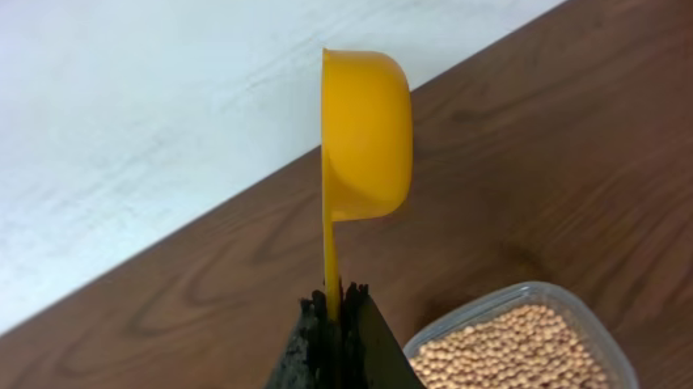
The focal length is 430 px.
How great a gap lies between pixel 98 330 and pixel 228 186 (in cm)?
26.0

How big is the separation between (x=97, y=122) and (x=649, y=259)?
1.797 feet

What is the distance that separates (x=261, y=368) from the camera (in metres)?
0.464

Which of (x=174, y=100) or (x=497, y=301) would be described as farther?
(x=174, y=100)

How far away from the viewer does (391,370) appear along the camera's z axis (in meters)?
0.066

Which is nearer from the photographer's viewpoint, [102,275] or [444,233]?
[444,233]

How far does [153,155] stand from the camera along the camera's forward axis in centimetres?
47.9

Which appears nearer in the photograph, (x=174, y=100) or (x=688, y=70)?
(x=174, y=100)

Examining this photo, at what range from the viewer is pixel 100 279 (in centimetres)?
59.8

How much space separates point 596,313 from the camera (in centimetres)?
39.1

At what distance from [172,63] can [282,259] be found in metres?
0.254

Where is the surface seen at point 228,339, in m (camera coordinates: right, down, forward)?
(-0.138, 0.169, 0.492)

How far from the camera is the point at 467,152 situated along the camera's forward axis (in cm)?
50.7

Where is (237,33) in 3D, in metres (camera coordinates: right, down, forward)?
(-0.107, -0.159, 0.409)

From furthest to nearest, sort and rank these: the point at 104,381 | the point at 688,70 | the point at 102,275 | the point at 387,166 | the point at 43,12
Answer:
the point at 102,275 → the point at 104,381 → the point at 688,70 → the point at 43,12 → the point at 387,166

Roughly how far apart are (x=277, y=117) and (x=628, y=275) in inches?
15.53

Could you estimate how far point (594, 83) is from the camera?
1.632ft

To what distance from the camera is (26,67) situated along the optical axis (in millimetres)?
355

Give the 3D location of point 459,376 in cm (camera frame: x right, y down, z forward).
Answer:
(8.9, 14.5, 34.7)

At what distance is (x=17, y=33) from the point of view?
0.334 m

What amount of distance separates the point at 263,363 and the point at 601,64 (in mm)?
516

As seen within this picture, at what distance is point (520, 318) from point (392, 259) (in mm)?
147

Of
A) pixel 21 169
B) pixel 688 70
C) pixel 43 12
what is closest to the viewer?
pixel 43 12
